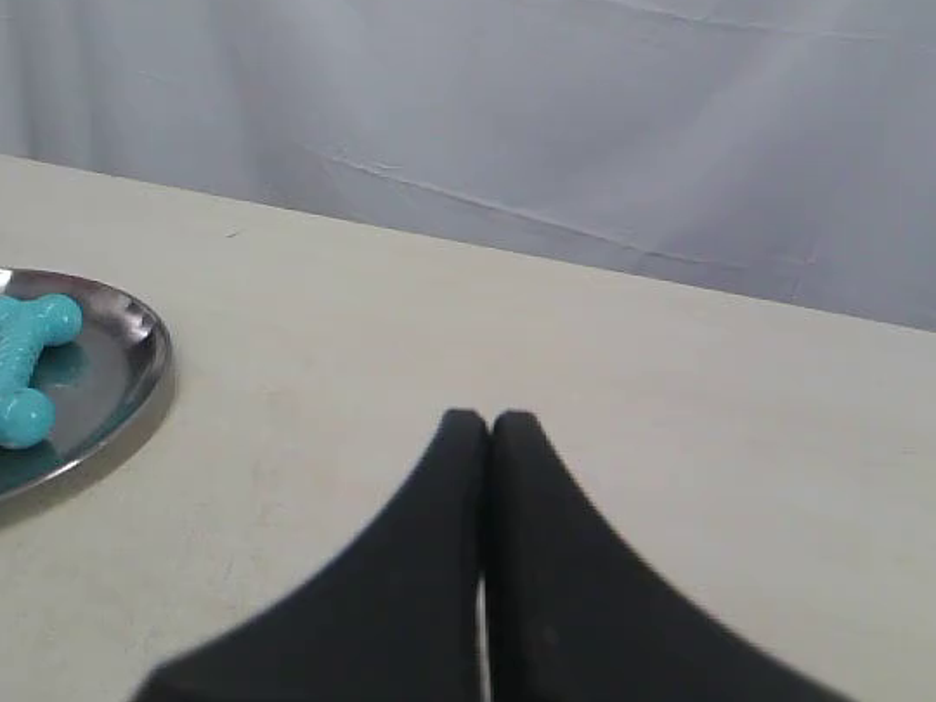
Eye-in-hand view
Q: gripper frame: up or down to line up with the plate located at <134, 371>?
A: Down
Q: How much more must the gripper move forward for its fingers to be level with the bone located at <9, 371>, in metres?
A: 0.317 m
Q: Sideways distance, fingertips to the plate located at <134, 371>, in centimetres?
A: Left 19.4 cm
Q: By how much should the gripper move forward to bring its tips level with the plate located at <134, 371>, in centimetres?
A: 35.1 cm
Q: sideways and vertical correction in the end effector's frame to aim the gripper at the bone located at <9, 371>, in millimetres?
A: Left 246 mm, down 147 mm
